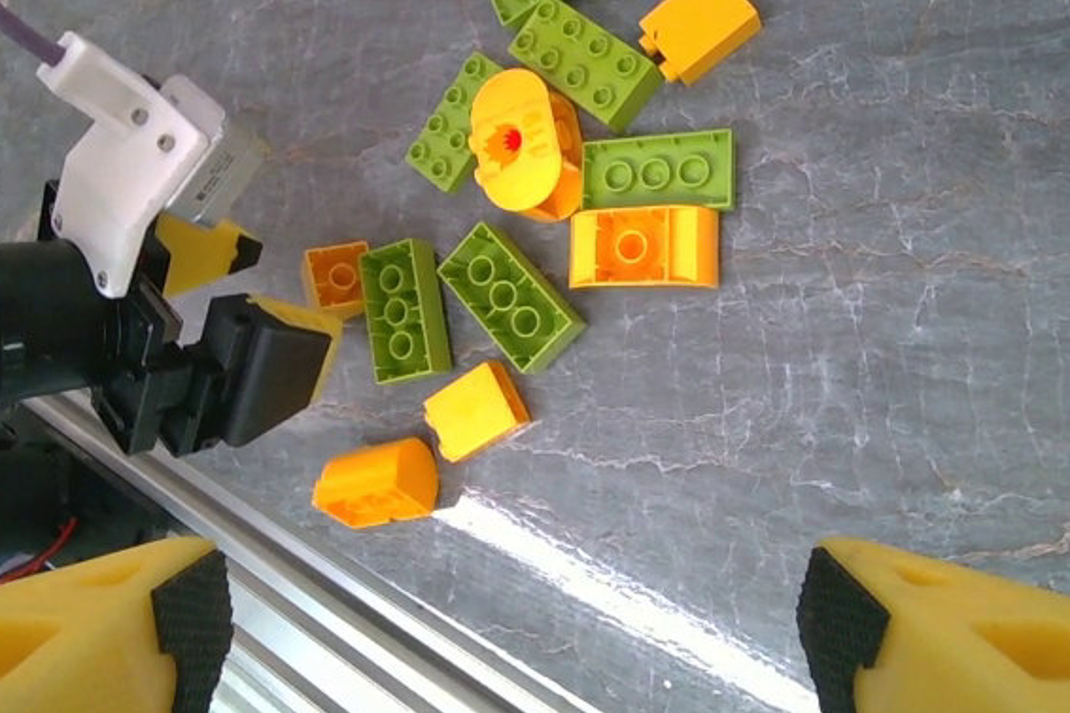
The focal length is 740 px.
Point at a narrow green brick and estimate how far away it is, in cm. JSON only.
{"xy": [403, 307], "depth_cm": 35.3}
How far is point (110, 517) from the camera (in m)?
0.437
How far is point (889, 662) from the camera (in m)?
0.073
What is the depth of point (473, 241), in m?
0.333
